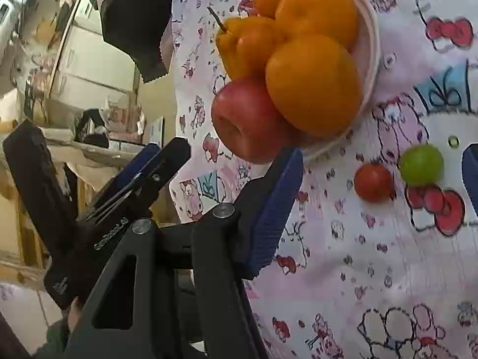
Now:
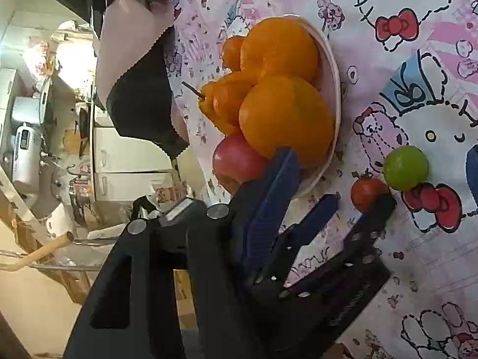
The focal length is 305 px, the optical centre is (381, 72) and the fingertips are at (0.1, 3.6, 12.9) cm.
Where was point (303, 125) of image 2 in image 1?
[336, 93]
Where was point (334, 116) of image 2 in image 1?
[363, 95]
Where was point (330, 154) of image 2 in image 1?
[345, 131]
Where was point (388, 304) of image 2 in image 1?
[353, 294]
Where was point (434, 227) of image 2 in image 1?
[431, 228]
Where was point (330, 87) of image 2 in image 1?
[364, 65]
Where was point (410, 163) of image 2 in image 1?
[428, 163]
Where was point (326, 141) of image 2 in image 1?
[347, 117]
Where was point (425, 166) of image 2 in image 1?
[440, 169]
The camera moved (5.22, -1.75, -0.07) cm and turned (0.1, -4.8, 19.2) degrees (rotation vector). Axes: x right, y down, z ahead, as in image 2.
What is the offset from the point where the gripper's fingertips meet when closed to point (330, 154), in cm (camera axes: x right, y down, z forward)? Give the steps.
Same point in image 1: (345, 131)
Lens distortion: small
Without the rotation = (345, 131) rotated by (-0.1, 4.8, -19.2) degrees = (392, 136)
Disparity in x = 392 − 330 = 62 px
Pixels from centre = 392 − 381 = 11 px
Depth = (focal length × move right − pixels from centre × move ahead) ÷ disparity = (305 × 5.22 − 11 × (-0.07)) ÷ 62 = (1592.1 − (-0.77)) ÷ 62 = 1592.87 ÷ 62 = 25.7 cm
Right of the camera ≈ -4.4 cm
Down from the camera ≈ 7.1 cm
Offset = (right, down, depth) − fingertips = (-4.4, 7.1, 25.7) − (0.1, 3.6, 12.9) = (-4.5, 3.5, 12.8) cm
Between the fingers? no
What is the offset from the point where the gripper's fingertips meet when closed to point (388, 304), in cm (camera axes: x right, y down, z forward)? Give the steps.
Same point in image 1: (353, 294)
Lens distortion: too large to triangulate
Depth ≈ 21.2 cm
Right of the camera ≈ 0.6 cm
Down from the camera ≈ 20.6 cm
Offset = (right, down, depth) − fingertips = (0.6, 20.6, 21.2) − (0.1, 3.6, 12.9) = (0.5, 17.0, 8.3) cm
Between the fingers? no
